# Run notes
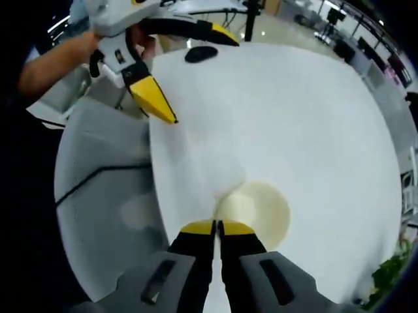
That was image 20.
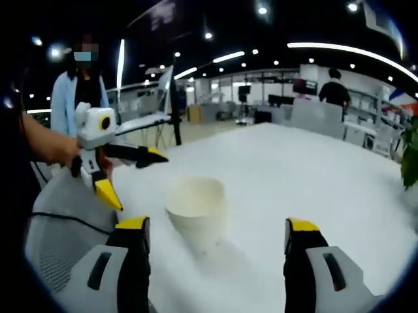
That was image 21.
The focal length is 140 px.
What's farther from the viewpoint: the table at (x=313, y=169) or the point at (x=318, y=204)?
The table at (x=313, y=169).
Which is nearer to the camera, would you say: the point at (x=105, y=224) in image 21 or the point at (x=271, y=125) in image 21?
The point at (x=105, y=224) in image 21.
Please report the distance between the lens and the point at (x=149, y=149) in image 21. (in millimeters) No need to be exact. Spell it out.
Two hundred sixty-two millimetres.
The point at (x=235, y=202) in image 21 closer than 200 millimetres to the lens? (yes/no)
No.
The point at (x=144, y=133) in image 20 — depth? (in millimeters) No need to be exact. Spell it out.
Two hundred seventy-seven millimetres.
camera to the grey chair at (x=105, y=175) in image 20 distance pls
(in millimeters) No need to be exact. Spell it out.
One hundred seventy-three millimetres.
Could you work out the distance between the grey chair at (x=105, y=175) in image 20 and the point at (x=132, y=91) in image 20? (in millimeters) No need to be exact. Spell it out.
One hundred sixty-four millimetres.
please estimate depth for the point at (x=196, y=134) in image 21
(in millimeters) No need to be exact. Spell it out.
Four thousand fourteen millimetres.
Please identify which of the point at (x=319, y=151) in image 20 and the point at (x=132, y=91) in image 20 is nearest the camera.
The point at (x=132, y=91) in image 20.
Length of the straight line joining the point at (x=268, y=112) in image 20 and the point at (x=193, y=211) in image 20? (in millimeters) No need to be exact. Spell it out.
Two hundred fifty-three millimetres.
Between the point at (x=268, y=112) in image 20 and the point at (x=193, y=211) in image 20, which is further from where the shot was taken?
The point at (x=268, y=112) in image 20.
